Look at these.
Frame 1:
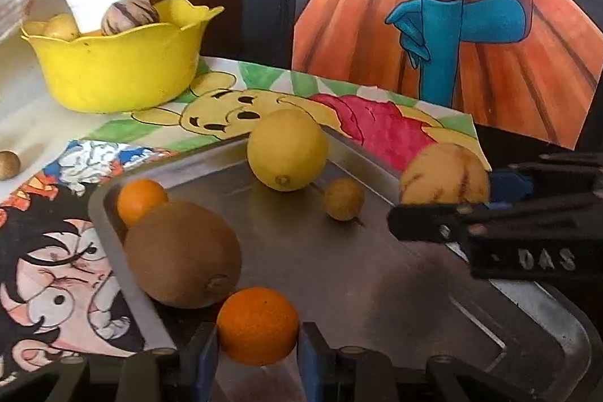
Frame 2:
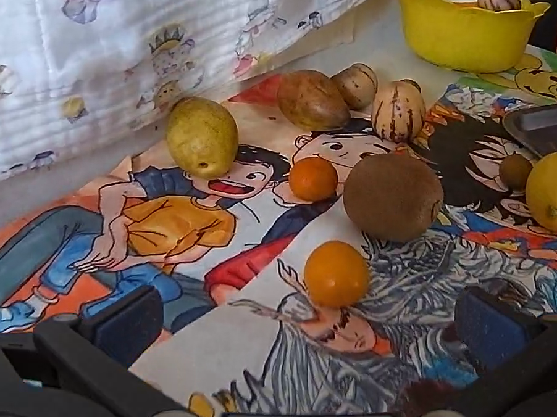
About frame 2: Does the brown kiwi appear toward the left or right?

right

